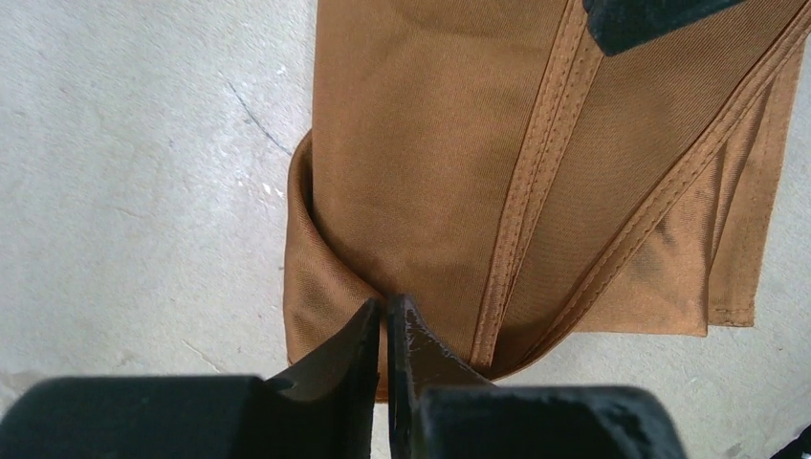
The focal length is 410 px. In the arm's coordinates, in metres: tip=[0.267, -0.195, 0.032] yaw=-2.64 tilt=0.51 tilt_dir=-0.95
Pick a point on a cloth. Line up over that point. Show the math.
Cloth: at (533, 177)
Going straight down, the gripper lands at: (393, 289)
Gap right in the image ~ 0.049 m
Gap up in the image ~ 0.044 m
Image right, in the arm's axes = (cos(yaw), sin(yaw)) = (cos(-2.64), sin(-2.64)) = (-0.877, -0.481)
Image up, in the arm's axes = (-sin(yaw), cos(yaw)) = (0.481, -0.877)
Move = gap right * image right + gap up * image up = 0.049 * (-0.877, -0.481) + 0.044 * (0.481, -0.877) = (-0.022, -0.062) m
Goal = tip + move = (0.267, -0.195) + (-0.022, -0.062) = (0.245, -0.257) m
Distance to move = sqrt((-0.022)**2 + (-0.062)**2) = 0.066 m
Lined up before moving (within 0.02 m)? 0.066 >= 0.02, so no
